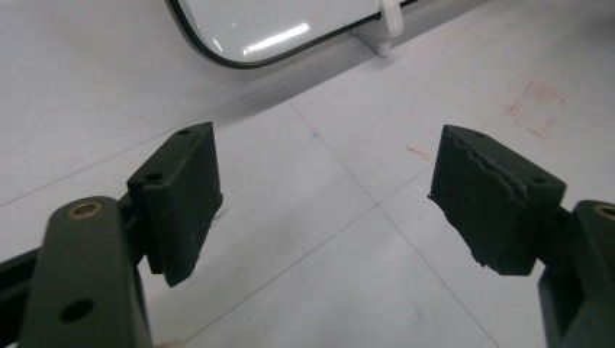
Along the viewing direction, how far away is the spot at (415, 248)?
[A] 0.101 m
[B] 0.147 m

B

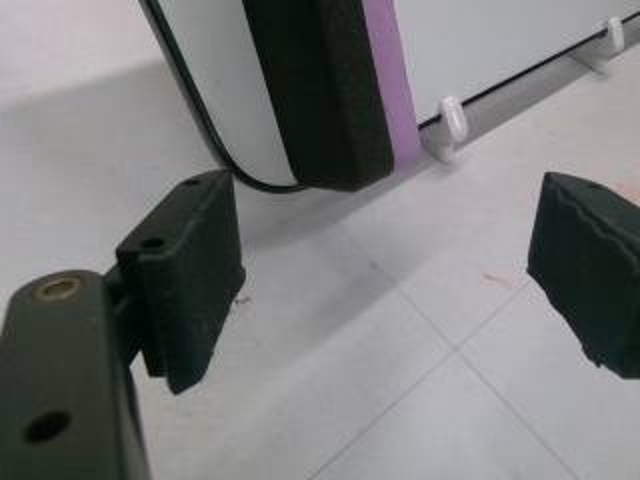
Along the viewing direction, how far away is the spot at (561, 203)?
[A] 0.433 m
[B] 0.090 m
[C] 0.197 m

B

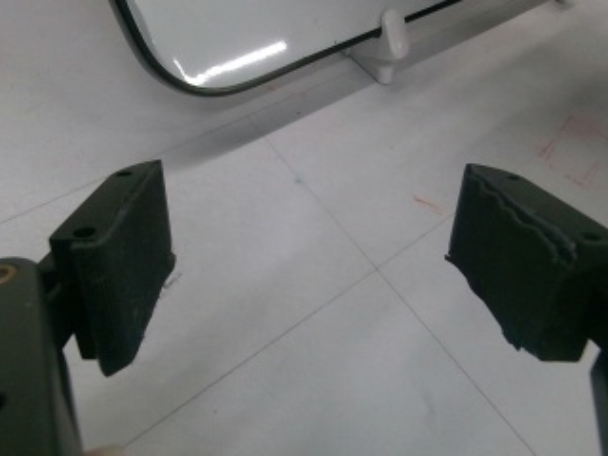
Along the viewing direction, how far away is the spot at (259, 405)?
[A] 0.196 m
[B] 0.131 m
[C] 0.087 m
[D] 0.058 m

B

